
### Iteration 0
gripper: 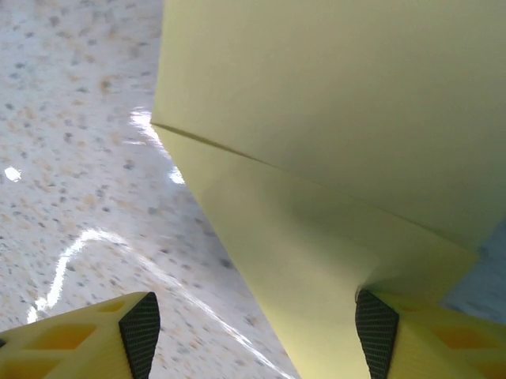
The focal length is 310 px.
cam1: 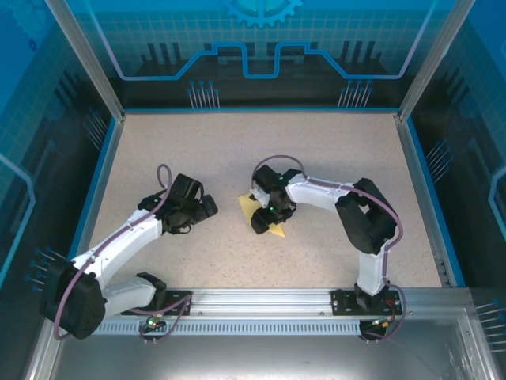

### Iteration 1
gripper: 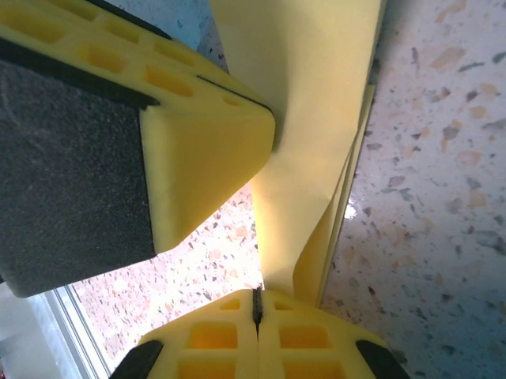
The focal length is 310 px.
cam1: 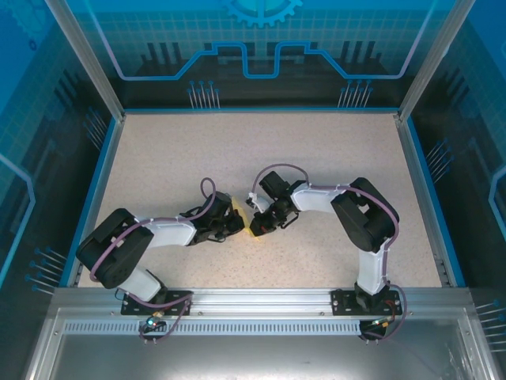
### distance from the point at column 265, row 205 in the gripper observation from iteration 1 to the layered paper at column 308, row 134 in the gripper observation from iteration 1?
~24 millimetres.

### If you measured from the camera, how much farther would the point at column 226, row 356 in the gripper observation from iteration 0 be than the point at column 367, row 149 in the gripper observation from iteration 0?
~41 millimetres.

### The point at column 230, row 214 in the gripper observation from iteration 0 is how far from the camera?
~98 millimetres.

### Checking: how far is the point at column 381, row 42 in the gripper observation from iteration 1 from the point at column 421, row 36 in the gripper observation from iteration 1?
~8 millimetres.

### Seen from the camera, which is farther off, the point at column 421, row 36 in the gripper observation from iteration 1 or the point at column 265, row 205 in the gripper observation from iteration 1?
The point at column 265, row 205 in the gripper observation from iteration 1.

